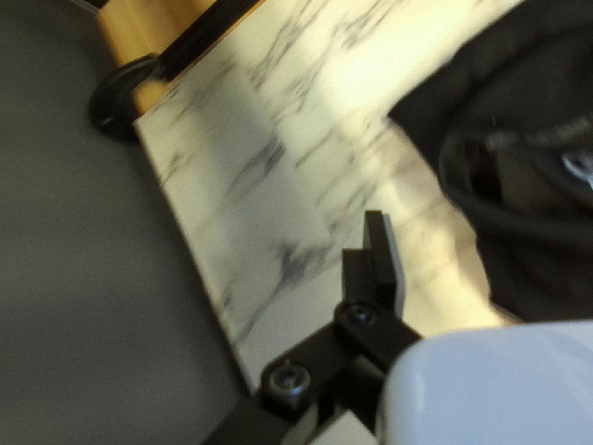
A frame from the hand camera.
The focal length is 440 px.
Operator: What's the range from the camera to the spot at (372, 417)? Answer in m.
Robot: In this image, the depth of the spot at (372, 417) is roughly 0.102 m.
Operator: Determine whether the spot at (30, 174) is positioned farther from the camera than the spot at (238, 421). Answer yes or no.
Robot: yes
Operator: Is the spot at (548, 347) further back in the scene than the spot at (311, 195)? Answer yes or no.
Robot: no
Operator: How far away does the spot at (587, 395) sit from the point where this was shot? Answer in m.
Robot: Along the camera's viewing axis, the spot at (587, 395) is 0.062 m out.
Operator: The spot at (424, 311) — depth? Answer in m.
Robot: The distance from the camera to the spot at (424, 311) comes out to 0.375 m.
